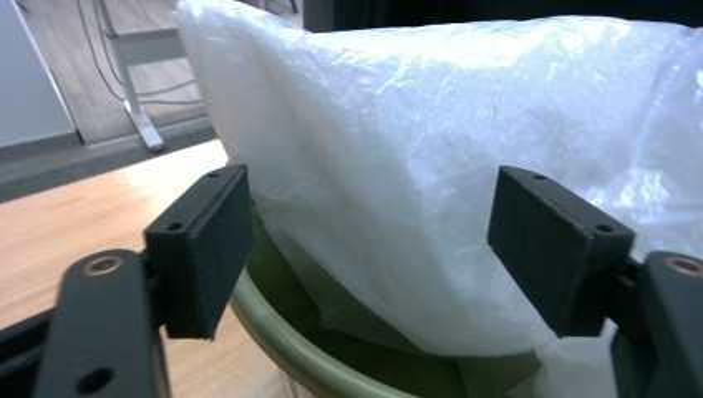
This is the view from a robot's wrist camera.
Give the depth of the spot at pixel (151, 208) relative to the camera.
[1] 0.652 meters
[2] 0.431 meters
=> [2] 0.431 meters
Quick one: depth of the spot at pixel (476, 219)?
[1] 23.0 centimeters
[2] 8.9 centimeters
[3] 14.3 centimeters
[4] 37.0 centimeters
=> [3] 14.3 centimeters
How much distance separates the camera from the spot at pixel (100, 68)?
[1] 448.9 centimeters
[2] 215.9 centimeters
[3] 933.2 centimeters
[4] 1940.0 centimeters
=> [2] 215.9 centimeters
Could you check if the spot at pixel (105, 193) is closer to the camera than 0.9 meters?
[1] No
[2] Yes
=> [2] Yes
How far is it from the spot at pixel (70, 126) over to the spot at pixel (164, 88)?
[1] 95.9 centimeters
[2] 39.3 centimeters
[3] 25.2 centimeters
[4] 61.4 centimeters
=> [4] 61.4 centimeters
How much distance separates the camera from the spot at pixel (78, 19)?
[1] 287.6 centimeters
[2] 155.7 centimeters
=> [1] 287.6 centimeters
